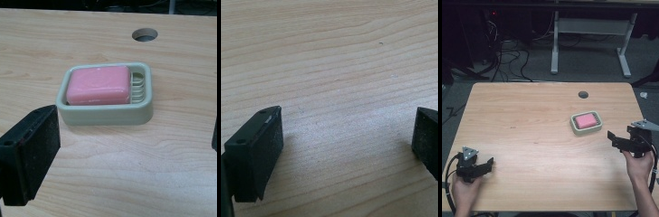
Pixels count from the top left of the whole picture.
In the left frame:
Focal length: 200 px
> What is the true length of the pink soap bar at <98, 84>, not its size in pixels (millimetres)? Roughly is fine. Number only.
77
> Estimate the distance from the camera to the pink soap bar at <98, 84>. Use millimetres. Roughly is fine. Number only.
241
